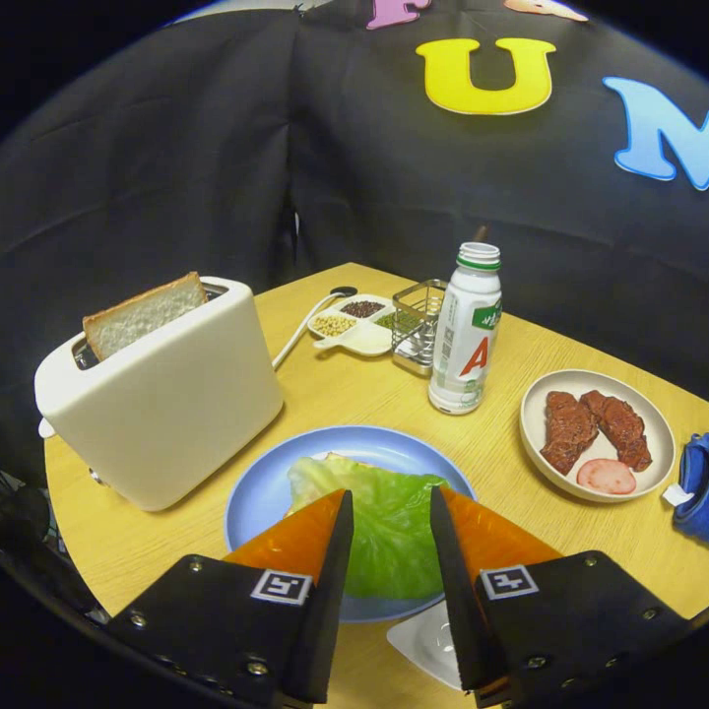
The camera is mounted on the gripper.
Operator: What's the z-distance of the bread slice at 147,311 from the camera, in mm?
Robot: 195 millimeters.
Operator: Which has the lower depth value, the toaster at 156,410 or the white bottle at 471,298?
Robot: The toaster.
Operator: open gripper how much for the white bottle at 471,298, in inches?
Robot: 2 inches.
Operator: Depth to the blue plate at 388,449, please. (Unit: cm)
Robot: 30 centimeters.
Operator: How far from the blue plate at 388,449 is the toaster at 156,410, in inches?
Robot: 8 inches.
